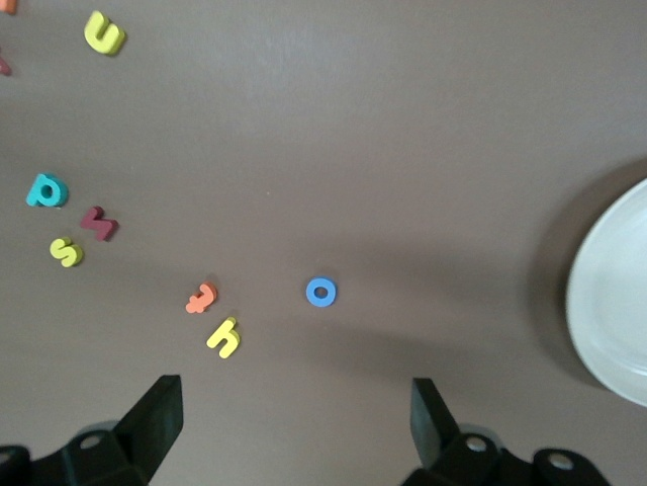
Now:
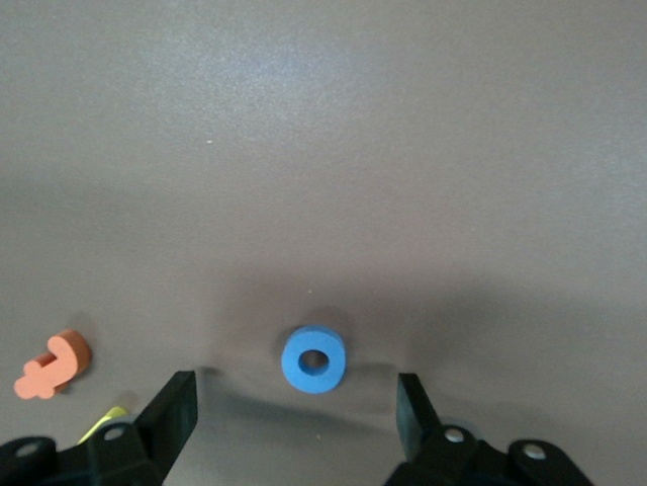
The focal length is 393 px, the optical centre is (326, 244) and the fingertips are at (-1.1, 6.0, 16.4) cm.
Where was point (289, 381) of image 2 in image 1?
[310, 302]
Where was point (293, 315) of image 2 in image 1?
[310, 272]
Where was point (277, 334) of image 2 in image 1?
[303, 281]
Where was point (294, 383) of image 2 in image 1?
[312, 302]
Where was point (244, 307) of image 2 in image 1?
[287, 268]
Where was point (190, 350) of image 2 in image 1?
[264, 289]
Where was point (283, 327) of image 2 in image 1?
[306, 278]
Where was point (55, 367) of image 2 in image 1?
[203, 298]
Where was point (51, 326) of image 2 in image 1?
[200, 278]
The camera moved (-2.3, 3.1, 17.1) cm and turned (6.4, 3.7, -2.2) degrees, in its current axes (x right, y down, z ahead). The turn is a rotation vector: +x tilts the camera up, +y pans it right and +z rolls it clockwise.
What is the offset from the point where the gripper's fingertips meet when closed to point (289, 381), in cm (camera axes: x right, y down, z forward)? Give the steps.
Match in image 1: (310, 302)
Lens distortion: small
With the camera's turn undone = (310, 302) rotated by (-6.4, -3.7, 2.2) degrees = (281, 347)
Disparity in y = 347 - 381 = -34 px
Pixels from centre = 347 - 244 = 103 px
Depth = (focal length × move down - pixels from centre × move ahead) / disparity = (393 × 3.1 - 103 × 17.1) / (-34) = (1218.3 - 1761.3) / (-34) = -543 / (-34) = 16.0 cm
Right of the camera = (x - centre x) × depth / focal length = (289 - 326) × 16.0 / 393 = -1.5 cm
Down from the camera = (y - centre y) × depth / focal length = (381 - 244) × 16.0 / 393 = 5.6 cm
From the fingertips = (right, down, depth) - fingertips = (-1.5, 5.6, 16.0) - (-1.1, 6.0, 16.4) = (-0.4, -0.4, -0.4) cm
Between the fingers? yes
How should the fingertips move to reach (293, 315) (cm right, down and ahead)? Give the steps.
Match in image 1: (310, 272)
Lens distortion: small, but the shift is too small to rely on once the turn is undone
Depth ≈ 15.5 cm
Right of the camera = (x - centre x) × depth / focal length = (293 - 326) × 15.5 / 393 = -1.3 cm
Down from the camera = (y - centre y) × depth / focal length = (315 - 244) × 15.5 / 393 = 2.8 cm
From the fingertips = (right, down, depth) - fingertips = (-1.3, 2.8, 15.5) - (-1.1, 6.0, 16.4) = (-0.2, -3.2, -0.9) cm
Between the fingers? no
